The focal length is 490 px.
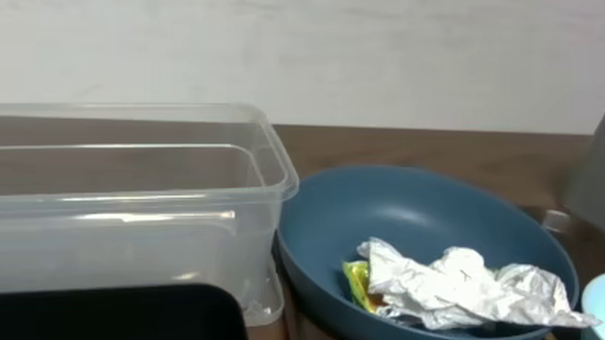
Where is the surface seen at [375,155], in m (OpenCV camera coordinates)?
(0.081, -0.016, 0.583)

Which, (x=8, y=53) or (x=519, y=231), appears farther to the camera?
(x=8, y=53)

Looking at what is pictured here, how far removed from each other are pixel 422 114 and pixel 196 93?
29.1 centimetres

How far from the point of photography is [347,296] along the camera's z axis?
35.3cm

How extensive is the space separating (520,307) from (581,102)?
1.630ft

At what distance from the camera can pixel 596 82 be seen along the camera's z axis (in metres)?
0.693

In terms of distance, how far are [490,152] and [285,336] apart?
415 millimetres

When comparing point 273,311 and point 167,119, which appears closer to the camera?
point 273,311

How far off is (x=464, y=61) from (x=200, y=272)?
468mm

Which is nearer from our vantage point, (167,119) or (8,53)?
(167,119)

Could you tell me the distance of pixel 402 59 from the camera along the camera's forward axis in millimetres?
626

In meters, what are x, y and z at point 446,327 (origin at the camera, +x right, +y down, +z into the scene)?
(0.090, 0.100, 0.320)

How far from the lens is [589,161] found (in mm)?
515

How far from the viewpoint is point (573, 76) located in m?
0.683

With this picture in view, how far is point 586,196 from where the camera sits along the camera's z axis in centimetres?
51.0

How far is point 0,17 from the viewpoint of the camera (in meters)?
0.507

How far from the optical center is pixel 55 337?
27.0 cm

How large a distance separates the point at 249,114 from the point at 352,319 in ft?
0.548

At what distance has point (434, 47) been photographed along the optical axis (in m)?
0.626

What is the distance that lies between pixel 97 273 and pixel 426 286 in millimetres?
207

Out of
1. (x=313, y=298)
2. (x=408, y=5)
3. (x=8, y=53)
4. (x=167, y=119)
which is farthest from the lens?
(x=408, y=5)

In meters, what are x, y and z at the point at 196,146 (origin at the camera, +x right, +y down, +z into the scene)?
(-0.084, -0.018, 0.383)

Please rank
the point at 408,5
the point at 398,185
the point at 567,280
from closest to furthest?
the point at 567,280 < the point at 398,185 < the point at 408,5
